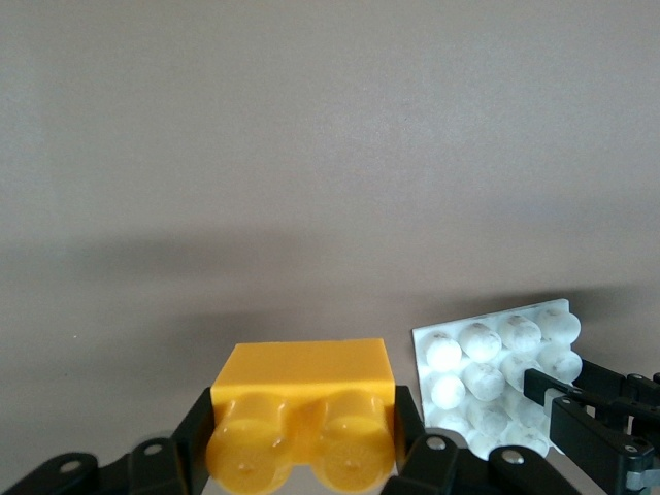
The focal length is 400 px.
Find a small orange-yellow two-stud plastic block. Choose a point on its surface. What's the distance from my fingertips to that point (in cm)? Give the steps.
Where the fingertips would meet: pixel (308, 402), depth ~ 16.4 cm
Small orange-yellow two-stud plastic block: pixel (296, 402), depth ~ 13.2 cm
Forward = object depth - fingertip depth = 13.2 - 16.4 = -3.2 cm
Right of the fingertips ~ -0.2 cm
Down from the fingertips ~ -1.2 cm
Straight-line distance = sqrt(forward**2 + right**2 + down**2) = sqrt((-3.2)**2 + (-0.2)**2 + (-1.2)**2) = 3.4 cm
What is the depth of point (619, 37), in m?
0.281
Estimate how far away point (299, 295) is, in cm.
29.3
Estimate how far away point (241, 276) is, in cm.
28.7
